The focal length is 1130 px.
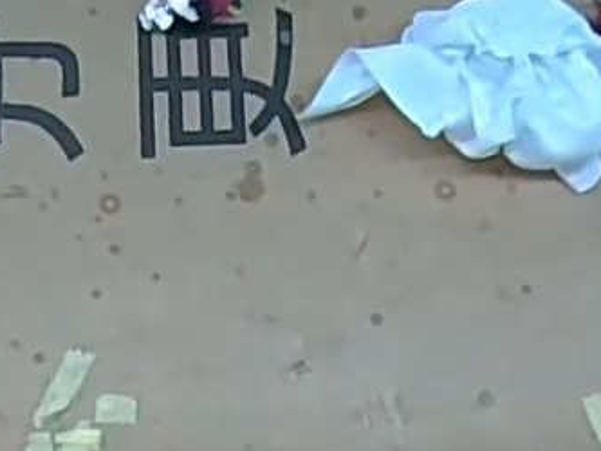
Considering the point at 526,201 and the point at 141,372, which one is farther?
the point at 526,201

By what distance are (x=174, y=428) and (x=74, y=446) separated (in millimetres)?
28

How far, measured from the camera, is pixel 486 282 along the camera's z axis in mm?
332

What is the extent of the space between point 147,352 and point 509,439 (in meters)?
0.103

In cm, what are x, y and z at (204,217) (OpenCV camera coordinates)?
(-2.8, -0.2, 33.0)

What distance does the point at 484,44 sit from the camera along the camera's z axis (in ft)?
1.110

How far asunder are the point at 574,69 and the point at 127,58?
132mm

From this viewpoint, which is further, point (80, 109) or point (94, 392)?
point (80, 109)

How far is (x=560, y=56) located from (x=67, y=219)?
0.149 m

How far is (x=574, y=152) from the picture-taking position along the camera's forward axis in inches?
12.85

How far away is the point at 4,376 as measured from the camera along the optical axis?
0.308 m

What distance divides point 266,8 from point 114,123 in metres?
0.062

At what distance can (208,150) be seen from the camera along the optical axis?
33.9 centimetres

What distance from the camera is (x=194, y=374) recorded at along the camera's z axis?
1.028ft

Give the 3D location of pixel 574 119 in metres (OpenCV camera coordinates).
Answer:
(0.076, -0.029, 0.325)

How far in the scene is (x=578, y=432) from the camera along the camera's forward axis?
320 millimetres

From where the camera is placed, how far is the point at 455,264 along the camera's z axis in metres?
0.333

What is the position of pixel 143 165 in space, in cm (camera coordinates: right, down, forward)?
(-4.7, -1.8, 33.5)

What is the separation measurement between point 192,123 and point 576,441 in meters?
0.143

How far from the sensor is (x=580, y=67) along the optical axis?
33.3 centimetres
